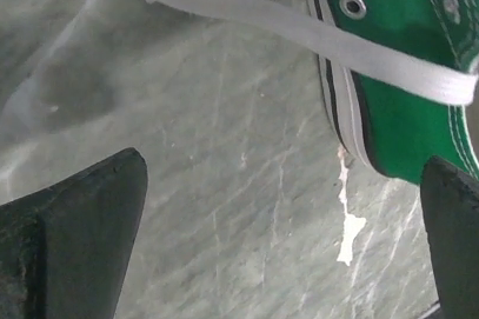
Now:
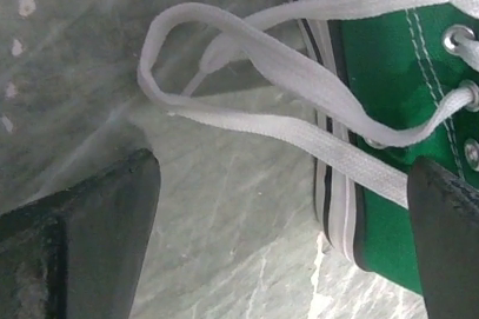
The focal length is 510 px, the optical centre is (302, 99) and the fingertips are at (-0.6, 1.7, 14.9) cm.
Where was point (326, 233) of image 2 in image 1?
[340, 139]
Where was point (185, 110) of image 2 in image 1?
out of view
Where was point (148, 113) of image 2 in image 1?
[126, 1]
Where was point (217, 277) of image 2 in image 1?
[232, 183]
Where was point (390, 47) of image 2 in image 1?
out of view
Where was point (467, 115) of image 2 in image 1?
out of view
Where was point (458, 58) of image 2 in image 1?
out of view
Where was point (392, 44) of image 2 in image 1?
out of view
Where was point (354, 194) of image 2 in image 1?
[353, 84]
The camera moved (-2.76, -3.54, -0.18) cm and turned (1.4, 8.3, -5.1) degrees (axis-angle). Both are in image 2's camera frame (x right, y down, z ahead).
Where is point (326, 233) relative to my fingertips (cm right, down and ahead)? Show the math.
Same point in image 1: (340, 139)
Lens distortion: small
Without the rotation = (340, 139) rotated by (-1.4, -8.3, 5.1) degrees = (262, 152)
Shift in y = 152 − 233 = -81 px
Pixels from centre = 152 − 99 = 53 px
Depth = (focal length × move down − pixels from centre × move ahead) / shift = (510 × (-3.54) − 53 × (-0.18)) / (-81) = (-1805.4 − (-9.54)) / (-81) = -1795.86 / (-81) = 22.2 cm
Right of the camera = (x − centre x) × depth / focal length = (326 − 302) × 22.2 / 510 = 1.0 cm
Down from the camera = (y − centre y) × depth / focal length = (233 − 99) × 22.2 / 510 = 5.8 cm
Offset = (right, down, depth) − fingertips = (1.0, 5.8, 22.2) − (-0.6, 1.7, 14.9) = (1.6, 4.1, 7.3) cm
Would the fingertips close on that exact spot? no
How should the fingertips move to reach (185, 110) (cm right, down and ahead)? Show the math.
Same point in image 1: out of view, so can't triangulate
Depth ≈ 14.4 cm
Right of the camera = (x − centre x) × depth / focal length = (185 − 302) × 14.4 / 510 = -3.3 cm
Down from the camera = (y − centre y) × depth / focal length = (110 − 99) × 14.4 / 510 = 0.3 cm
Offset = (right, down, depth) − fingertips = (-3.3, 0.3, 14.4) − (-0.6, 1.7, 14.9) = (-2.7, -1.4, -0.5) cm
Would the fingertips close on that exact spot? maybe
